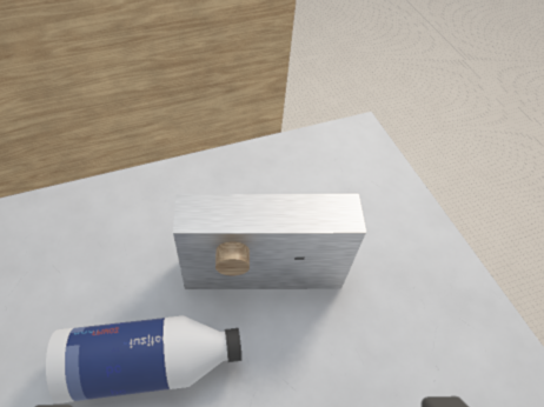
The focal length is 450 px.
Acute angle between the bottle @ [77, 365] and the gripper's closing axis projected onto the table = 6°
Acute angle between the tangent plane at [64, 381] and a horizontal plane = 45°
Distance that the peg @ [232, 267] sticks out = 0.7 inches
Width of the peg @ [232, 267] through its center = 1.2 inches
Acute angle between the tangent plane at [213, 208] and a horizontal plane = 0°
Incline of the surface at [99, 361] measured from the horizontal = 21°
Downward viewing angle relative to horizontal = 52°
